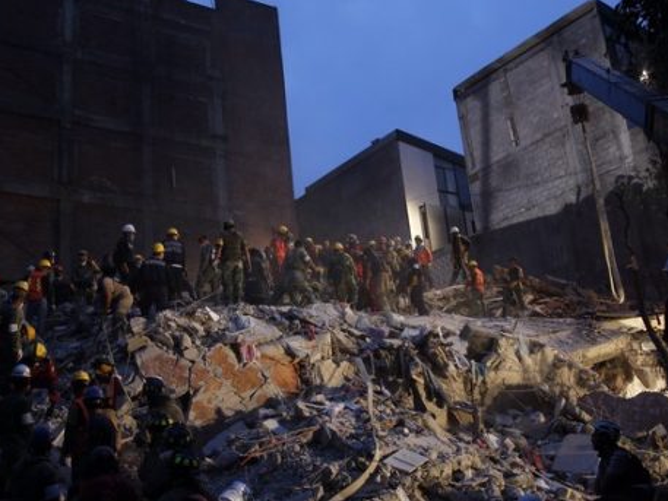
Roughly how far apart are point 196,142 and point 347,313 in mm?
13368

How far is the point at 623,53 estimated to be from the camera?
75.8ft

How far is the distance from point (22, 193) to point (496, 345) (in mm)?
14797

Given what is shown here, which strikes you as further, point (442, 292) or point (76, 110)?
point (76, 110)

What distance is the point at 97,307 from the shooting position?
13.6 m

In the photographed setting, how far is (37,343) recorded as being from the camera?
10.0m

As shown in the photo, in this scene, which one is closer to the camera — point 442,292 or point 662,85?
point 662,85

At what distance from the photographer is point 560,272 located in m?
22.8

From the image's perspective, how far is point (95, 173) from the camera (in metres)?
23.7

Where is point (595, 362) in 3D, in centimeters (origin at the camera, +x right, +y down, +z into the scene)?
(541, 233, 1577)

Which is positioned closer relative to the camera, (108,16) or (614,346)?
(614,346)

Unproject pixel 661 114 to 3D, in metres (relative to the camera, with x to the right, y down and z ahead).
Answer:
(3.36, -1.39, 7.85)

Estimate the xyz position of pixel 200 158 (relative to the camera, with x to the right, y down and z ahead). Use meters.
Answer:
(-4.58, -3.17, 25.92)

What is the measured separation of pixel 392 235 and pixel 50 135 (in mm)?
13409

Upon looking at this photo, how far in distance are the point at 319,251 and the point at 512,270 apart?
484 cm

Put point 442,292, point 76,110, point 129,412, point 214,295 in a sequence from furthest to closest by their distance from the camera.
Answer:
point 76,110 > point 442,292 > point 214,295 > point 129,412

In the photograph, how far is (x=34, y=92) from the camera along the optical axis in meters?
23.3

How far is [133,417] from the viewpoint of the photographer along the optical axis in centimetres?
1026

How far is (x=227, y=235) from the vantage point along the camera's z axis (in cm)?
1442

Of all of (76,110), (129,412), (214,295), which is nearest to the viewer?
(129,412)

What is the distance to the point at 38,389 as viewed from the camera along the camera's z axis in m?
10.6

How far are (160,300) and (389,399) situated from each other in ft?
14.1

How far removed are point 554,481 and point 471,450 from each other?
43.9 inches
